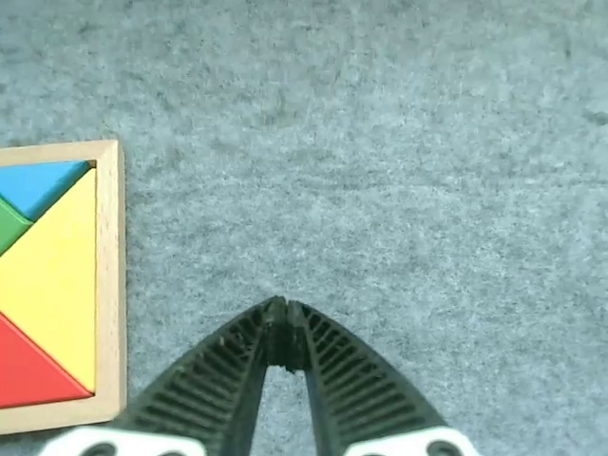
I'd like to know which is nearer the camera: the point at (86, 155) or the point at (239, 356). point at (239, 356)
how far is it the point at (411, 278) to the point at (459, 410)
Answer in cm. 5.9
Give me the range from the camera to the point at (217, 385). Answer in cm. 9.0
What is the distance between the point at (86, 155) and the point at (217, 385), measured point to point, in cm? 15.0
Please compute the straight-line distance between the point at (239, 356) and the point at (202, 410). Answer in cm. 1.7
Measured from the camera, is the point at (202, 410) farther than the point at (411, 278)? No
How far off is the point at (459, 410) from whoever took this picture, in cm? 18.5
